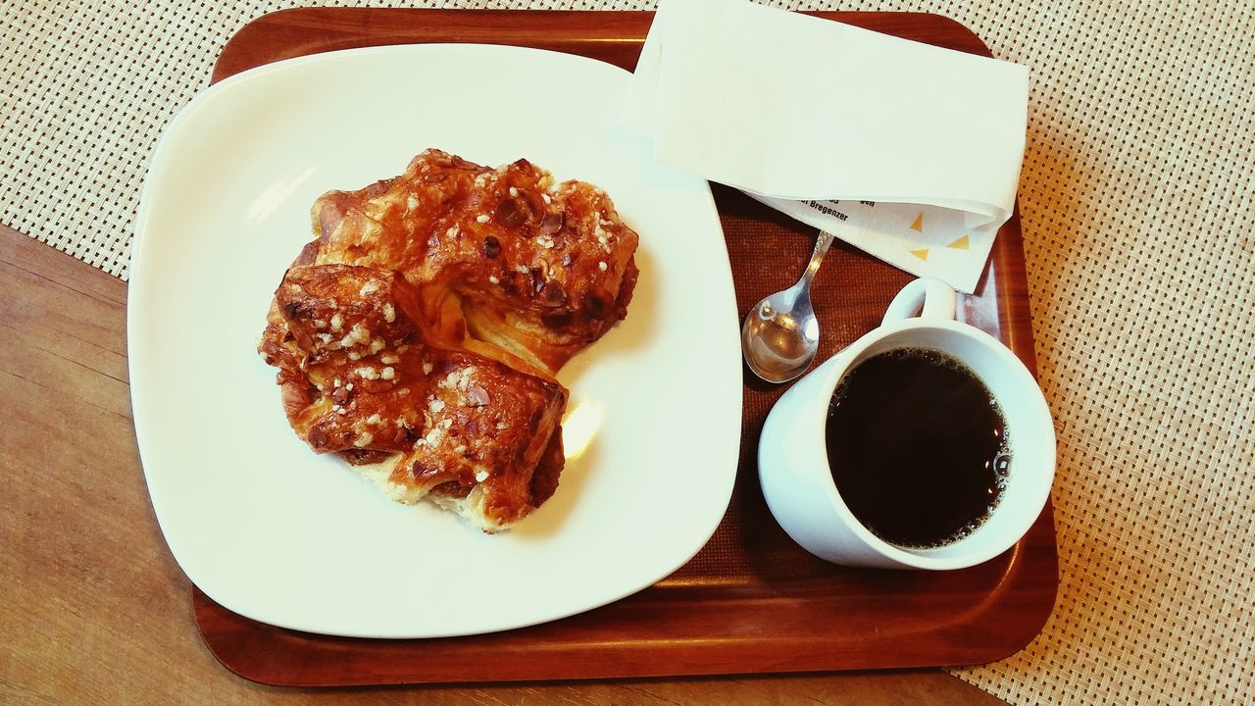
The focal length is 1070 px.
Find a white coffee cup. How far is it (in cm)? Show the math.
Pixel: (808, 447)
Opposite edges: (769, 500), (1036, 384)
Span in pixels = √((1036 - 769)² + (500 - 384)²) = 291 px
Actual span ≈ 10.4 cm
Depth = focal length · actual span / span in pixels = 1070 · 10.4 / 291 = 38.2 cm
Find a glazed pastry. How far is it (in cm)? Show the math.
Pixel: (447, 327)
Opposite edges: (353, 463), (549, 176)
Span in pixels = √((549 - 353)² + (463 - 176)²) = 348 px
Actual span ≈ 12.5 cm
Depth = focal length · actual span / span in pixels = 1070 · 12.5 / 348 = 38.4 cm
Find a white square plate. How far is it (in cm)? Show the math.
Pixel: (319, 503)
Opposite edges: (143, 201), (721, 513)
Span in pixels = √((721 - 143)² + (513 - 201)²) = 657 px
Actual span ≈ 25.1 cm
Depth = focal length · actual span / span in pixels = 1070 · 25.1 / 657 = 40.9 cm
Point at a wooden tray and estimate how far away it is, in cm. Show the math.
Pixel: (751, 549)
Opposite edges: (312, 9), (877, 662)
Span in pixels = √((877 - 312)² + (662 - 9)²) = 864 px
Actual span ≈ 34.4 cm
Depth = focal length · actual span / span in pixels = 1070 · 34.4 / 864 = 42.6 cm
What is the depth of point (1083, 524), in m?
0.454
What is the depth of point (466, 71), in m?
0.428
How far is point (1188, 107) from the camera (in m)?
0.484
